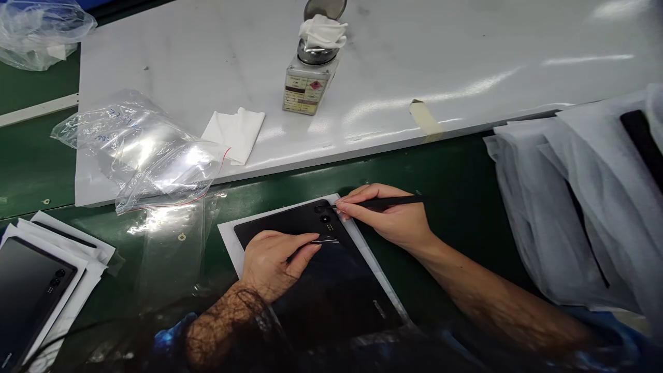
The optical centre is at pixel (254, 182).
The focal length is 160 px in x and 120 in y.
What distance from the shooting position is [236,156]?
0.247 meters

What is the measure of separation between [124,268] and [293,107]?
0.446 metres

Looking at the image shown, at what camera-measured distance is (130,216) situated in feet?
0.968

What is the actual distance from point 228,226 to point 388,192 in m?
0.226

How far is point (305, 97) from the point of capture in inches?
8.35

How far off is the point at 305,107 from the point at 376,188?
6.76 inches

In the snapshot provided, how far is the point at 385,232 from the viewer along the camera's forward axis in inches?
7.36

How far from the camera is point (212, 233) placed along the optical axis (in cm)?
27.0

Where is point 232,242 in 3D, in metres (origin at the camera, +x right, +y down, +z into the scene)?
(-0.035, 0.125, 0.259)

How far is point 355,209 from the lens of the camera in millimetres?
201

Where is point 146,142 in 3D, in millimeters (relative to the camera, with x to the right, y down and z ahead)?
(-168, -82, 254)

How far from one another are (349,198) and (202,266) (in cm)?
26.0

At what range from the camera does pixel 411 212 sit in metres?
0.182

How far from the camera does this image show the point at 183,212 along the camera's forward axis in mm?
282

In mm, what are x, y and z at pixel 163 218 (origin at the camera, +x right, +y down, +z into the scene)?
(-158, 81, 285)

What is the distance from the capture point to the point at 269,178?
0.915ft
